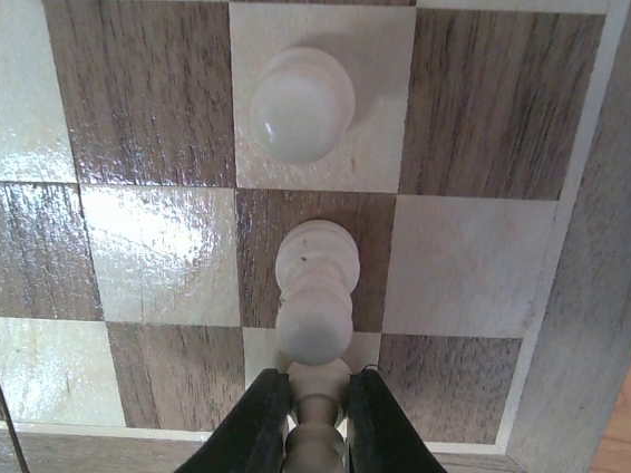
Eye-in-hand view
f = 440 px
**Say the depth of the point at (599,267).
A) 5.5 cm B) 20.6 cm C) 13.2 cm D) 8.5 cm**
D) 8.5 cm

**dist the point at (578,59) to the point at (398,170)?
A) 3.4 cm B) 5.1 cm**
A) 3.4 cm

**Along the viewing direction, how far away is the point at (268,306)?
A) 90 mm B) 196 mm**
A) 90 mm

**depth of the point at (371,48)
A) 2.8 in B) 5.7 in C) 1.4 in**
A) 2.8 in

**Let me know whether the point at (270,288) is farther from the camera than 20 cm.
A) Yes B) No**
B) No

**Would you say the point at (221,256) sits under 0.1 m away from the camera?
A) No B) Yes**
B) Yes

